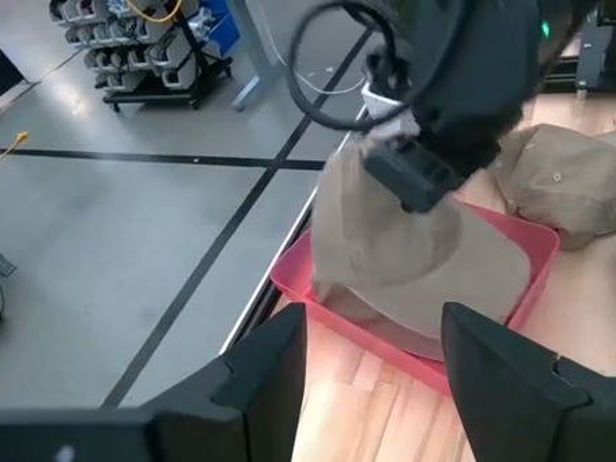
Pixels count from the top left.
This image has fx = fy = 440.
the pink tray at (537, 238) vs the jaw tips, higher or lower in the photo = Higher
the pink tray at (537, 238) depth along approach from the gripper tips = 33.1 cm
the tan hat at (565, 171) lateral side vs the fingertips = Right
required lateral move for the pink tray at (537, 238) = Right
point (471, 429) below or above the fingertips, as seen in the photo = Below
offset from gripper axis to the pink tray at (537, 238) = 19.5 cm right, 8.8 cm down
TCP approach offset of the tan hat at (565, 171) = 37.4 cm
